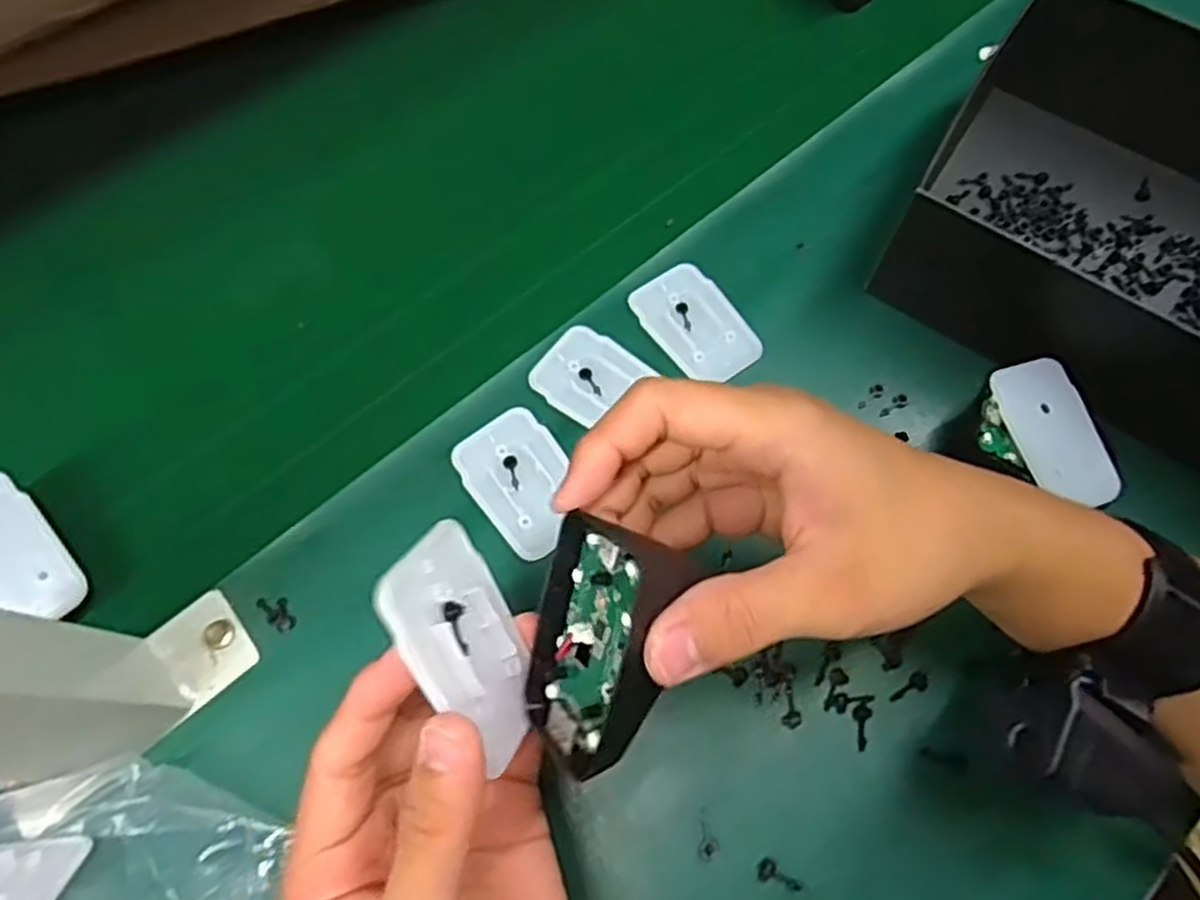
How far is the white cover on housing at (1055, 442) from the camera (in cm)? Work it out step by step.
Edge pixels: (1018, 363), (1091, 508)
Physical size ~ 7.2 cm
Size in the image = sqrt((1091 - 1018)**2 + (508 - 363)**2) = 162 px
Focal length ~ 790 px
Distance = focal length * physical size / size in the image = 790 * 7.2 / 162 = 35.1 cm
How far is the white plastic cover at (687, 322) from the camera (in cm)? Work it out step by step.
Edge pixels: (655, 277), (734, 377)
Physical size ~ 6.6 cm
Size in the image = sqrt((734 - 655)**2 + (377 - 277)**2) = 127 px
Distance = focal length * physical size / size in the image = 790 * 6.6 / 127 = 41.1 cm
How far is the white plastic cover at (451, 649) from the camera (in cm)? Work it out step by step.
Edge pixels: (406, 552), (519, 749)
Physical size ~ 6.8 cm
Size in the image = sqrt((519 - 406)**2 + (749 - 552)**2) = 227 px
Distance = focal length * physical size / size in the image = 790 * 6.8 / 227 = 23.7 cm
